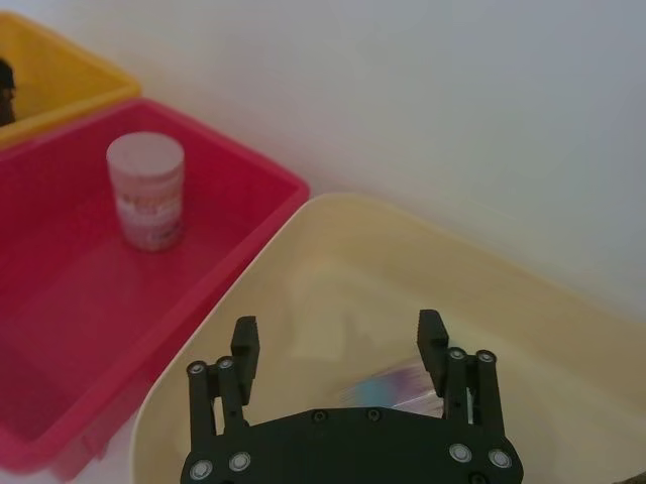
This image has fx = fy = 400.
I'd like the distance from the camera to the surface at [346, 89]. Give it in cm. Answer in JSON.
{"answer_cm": 33.0}

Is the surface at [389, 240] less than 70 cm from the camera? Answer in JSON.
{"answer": true}

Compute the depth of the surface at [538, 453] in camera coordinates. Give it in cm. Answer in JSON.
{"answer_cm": 28.4}

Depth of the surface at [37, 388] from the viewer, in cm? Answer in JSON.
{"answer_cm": 23.3}

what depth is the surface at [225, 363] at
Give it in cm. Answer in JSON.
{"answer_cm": 14.7}

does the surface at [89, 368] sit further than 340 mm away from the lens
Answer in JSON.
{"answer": false}

